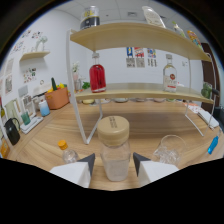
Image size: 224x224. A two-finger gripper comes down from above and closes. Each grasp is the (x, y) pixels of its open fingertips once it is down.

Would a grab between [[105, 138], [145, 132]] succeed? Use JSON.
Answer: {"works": false, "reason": "finger_hits_object"}

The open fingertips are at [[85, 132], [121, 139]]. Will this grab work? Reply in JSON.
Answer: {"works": false, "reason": "finger_hits_object"}

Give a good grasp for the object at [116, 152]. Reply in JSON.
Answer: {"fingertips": [[92, 144], [136, 140]]}

